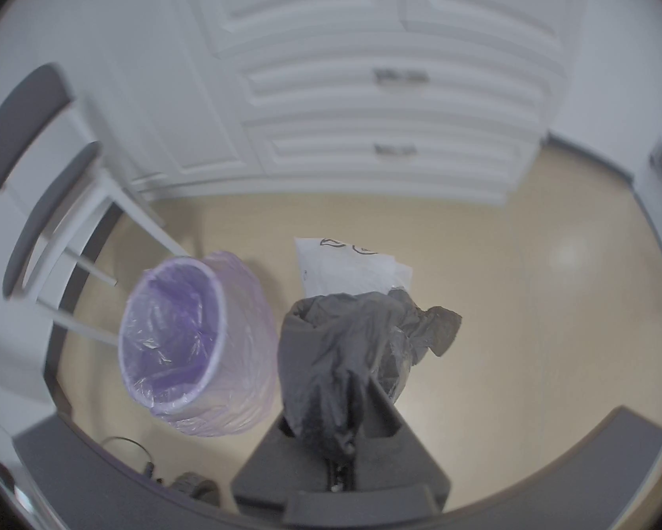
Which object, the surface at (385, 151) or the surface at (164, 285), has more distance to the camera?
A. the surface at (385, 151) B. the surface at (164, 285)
A
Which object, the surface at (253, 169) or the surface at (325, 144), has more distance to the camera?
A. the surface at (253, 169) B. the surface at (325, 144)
A
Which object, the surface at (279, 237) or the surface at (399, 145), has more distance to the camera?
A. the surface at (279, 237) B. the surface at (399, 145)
A
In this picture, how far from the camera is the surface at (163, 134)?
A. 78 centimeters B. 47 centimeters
B
